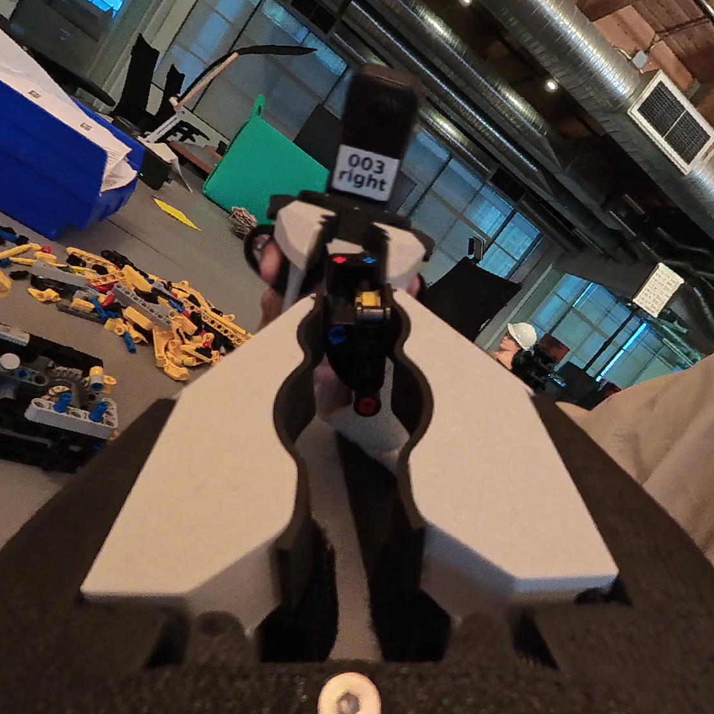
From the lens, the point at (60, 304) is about 39 cm away.
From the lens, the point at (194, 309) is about 51 cm away.
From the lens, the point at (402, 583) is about 33 cm away.
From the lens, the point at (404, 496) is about 8 cm away.
